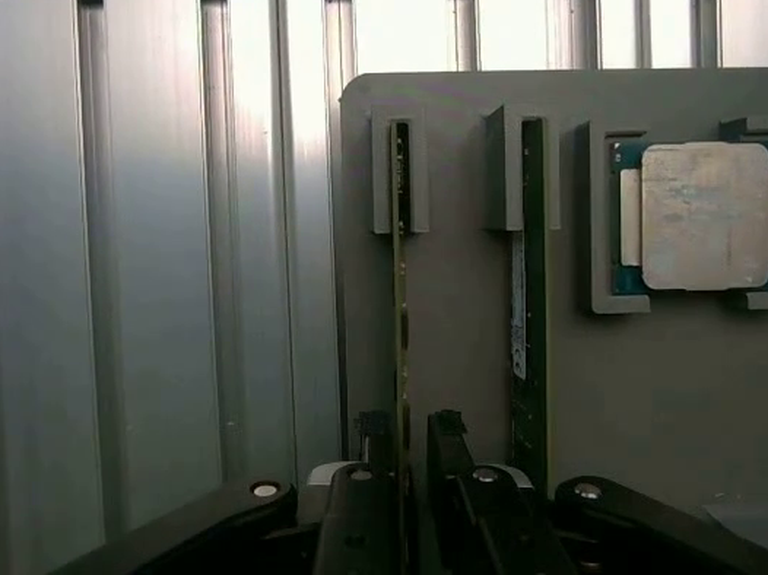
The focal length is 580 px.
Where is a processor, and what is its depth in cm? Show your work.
Position in the image: (710, 215)
Edges: (699, 143), (700, 290)
Apparent size = sqrt((700 - 699)^2 + (290 - 143)^2) = 147 px
Physical size ≈ 4.3 cm
Distance = focal length * physical size / apparent size = 580 * 4.3 / 147 = 17.0 cm
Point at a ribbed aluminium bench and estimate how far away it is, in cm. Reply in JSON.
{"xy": [124, 254], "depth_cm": 18.6}
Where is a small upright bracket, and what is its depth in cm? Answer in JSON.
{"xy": [383, 188], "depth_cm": 16.0}
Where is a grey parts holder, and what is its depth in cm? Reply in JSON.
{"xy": [678, 402], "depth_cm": 18.2}
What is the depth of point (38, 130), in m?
0.185
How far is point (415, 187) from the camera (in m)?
0.157
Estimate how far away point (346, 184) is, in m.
0.182
